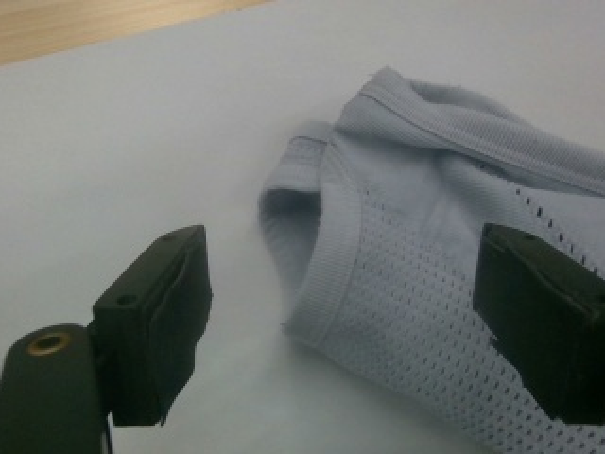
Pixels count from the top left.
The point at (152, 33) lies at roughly 251 mm from the camera.
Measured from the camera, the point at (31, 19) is 279 mm away.
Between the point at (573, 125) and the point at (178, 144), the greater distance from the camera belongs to the point at (573, 125).
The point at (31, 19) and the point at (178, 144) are 172 mm apart.
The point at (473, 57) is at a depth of 273 mm.
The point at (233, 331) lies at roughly 168 mm from the camera.
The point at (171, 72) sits 236 mm from the camera.
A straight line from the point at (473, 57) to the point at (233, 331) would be 236 mm long.
